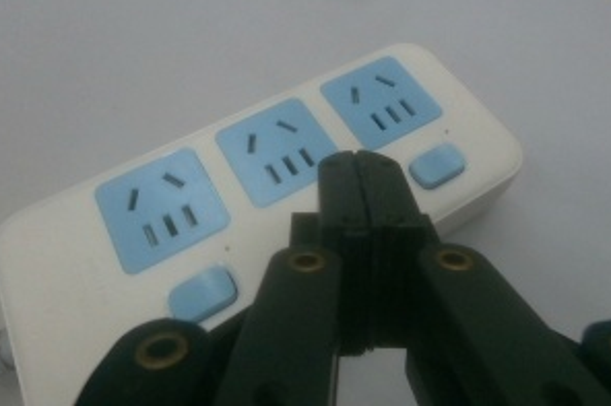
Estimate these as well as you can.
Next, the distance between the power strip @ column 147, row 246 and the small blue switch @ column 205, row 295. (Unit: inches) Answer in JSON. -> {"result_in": 1.0}
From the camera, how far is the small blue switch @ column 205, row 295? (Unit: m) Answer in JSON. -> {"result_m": 0.124}
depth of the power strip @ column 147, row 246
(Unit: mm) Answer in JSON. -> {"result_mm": 133}
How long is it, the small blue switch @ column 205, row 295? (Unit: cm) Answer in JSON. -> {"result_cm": 1.8}
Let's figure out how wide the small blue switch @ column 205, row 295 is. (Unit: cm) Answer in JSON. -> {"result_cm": 1.1}
